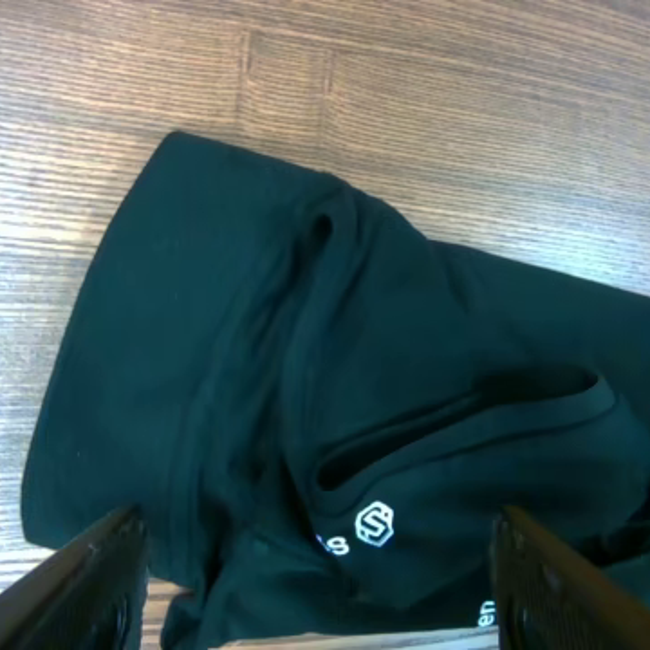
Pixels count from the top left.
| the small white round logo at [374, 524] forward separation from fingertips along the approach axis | 107 mm. |
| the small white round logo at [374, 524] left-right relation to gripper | Right. |
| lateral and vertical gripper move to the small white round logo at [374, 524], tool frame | Right by 21 mm, down by 104 mm. |
